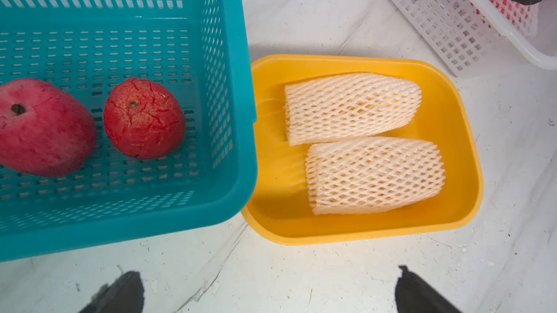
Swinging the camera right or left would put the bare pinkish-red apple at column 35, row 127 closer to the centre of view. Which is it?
Left.
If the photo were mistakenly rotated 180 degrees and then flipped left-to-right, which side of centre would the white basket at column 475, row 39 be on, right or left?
Right.
